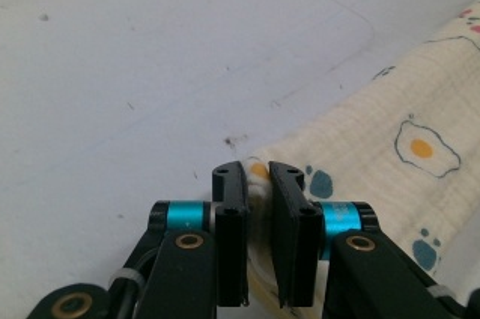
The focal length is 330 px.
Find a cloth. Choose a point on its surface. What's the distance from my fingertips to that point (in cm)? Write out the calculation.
Where the fingertips would meet: pixel (250, 196), depth ≈ 11.4 cm
Cloth: pixel (407, 151), depth ≈ 15.6 cm
Forward = object depth - fingertip depth = 15.6 - 11.4 = 4.2 cm
Right of the fingertips ≈ 7.9 cm
Down from the fingertips ≈ -1.9 cm
Total distance = √(forward² + right² + down²) = √(4.2² + 7.9² + (-1.9)²) = 9.1 cm
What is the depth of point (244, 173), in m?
0.103
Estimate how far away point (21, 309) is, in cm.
11.9
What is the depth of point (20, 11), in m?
0.219
